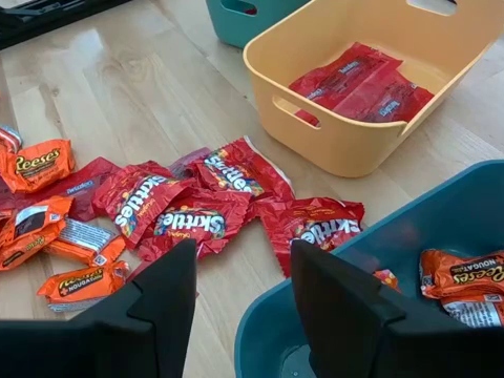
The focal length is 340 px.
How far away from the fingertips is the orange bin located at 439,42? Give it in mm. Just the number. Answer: 347
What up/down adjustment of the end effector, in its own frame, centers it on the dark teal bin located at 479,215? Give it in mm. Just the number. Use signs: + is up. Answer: -35
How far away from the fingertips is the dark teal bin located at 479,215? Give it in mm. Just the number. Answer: 193
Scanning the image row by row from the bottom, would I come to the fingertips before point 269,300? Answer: no
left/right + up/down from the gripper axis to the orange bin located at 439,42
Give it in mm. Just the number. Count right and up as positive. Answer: 210, 75
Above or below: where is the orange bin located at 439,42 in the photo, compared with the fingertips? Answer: above
